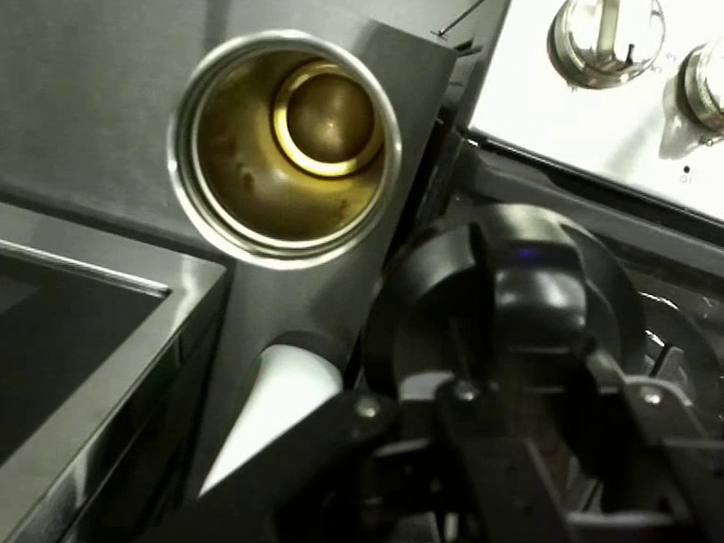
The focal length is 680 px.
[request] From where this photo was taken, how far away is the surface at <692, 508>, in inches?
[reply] 3.4
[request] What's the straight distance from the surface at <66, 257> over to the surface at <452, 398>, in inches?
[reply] 11.6
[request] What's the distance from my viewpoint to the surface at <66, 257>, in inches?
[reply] 14.3
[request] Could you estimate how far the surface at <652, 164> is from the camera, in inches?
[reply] 13.4
